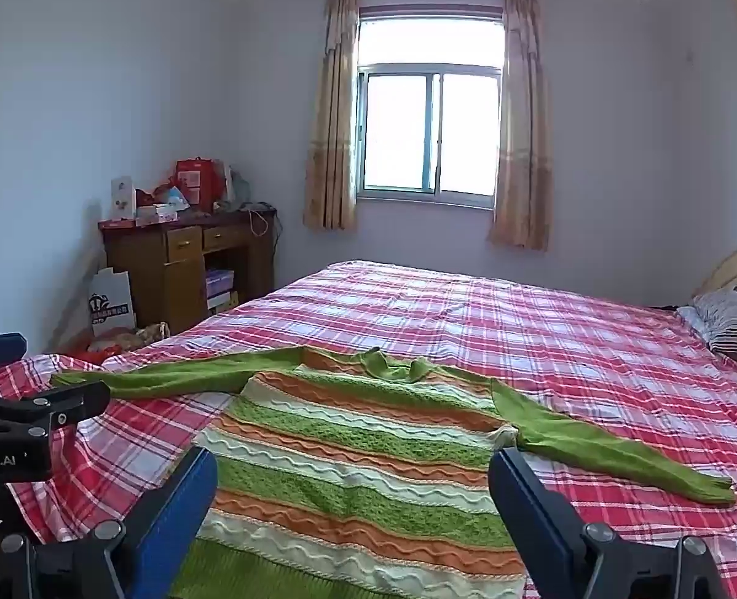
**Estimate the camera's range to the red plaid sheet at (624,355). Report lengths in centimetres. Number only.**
82.1

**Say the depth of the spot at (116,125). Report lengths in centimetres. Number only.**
176.9

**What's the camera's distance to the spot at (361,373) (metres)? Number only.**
0.664

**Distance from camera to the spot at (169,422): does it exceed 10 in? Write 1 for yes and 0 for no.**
1

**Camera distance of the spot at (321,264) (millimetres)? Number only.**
2754

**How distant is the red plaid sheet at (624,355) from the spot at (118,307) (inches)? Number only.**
91.3

